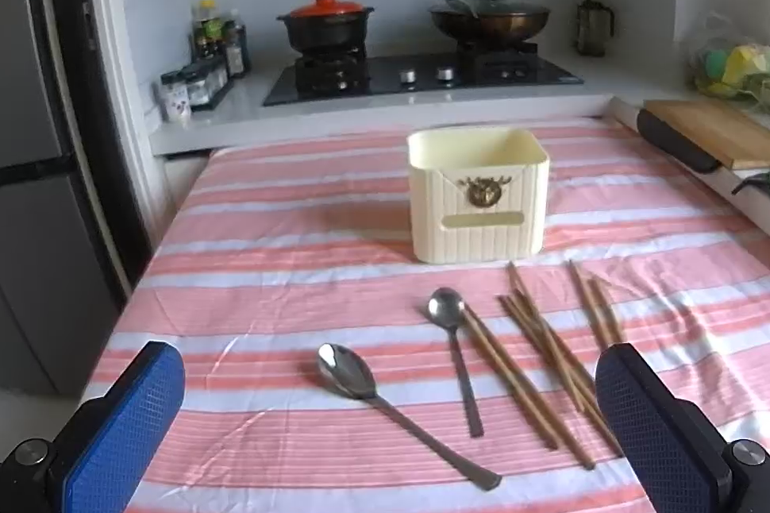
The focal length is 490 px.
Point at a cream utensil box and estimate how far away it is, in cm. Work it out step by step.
Location: (478, 181)
Opposite edges: (411, 197), (547, 191)
Size in pixels = sqrt((547 - 411)**2 + (197 - 191)**2) = 136 px
Actual size ~ 15.6 cm
Distance = focal length * actual size / size in pixels = 490 * 15.6 / 136 = 56.2 cm
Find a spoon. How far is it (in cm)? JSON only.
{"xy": [341, 364], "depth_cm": 42.6}
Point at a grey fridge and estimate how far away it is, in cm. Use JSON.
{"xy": [5, 231], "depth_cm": 96.0}
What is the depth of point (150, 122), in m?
0.96
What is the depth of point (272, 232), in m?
0.66
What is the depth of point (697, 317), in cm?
44.3
